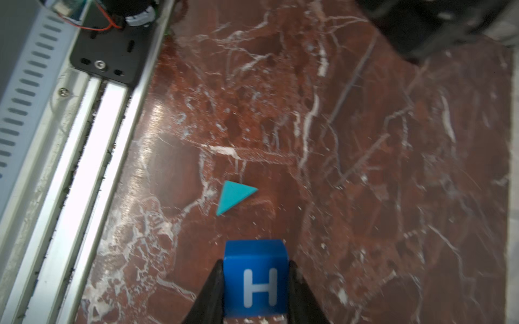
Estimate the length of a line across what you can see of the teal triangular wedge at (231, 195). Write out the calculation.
True span ≈ 2.8 cm
Opposite edges: (224, 183), (237, 203)
Apparent span = √((237 − 224)² + (203 − 183)²) = 24 px
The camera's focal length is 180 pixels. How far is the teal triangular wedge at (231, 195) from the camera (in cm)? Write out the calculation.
Depth = focal length × true span ÷ apparent span = 180 × 2.8 ÷ 24 = 21.0 cm
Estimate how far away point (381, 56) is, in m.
0.332
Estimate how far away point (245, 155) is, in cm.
26.0
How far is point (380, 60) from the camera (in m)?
0.330
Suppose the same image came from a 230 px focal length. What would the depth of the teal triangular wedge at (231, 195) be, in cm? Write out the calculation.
Depth = focal length × true span ÷ apparent span = 230 × 2.8 ÷ 24 = 26.8 cm
